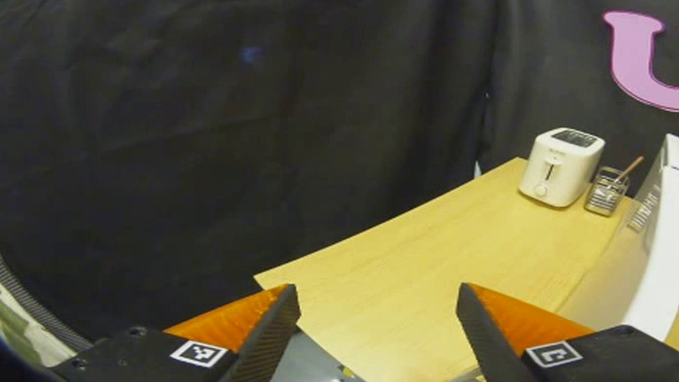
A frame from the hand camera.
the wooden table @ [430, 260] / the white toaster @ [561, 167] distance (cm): 32
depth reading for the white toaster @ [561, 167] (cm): 46
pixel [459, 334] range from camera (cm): 32
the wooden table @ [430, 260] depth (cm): 44
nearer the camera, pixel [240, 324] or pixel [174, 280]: pixel [240, 324]
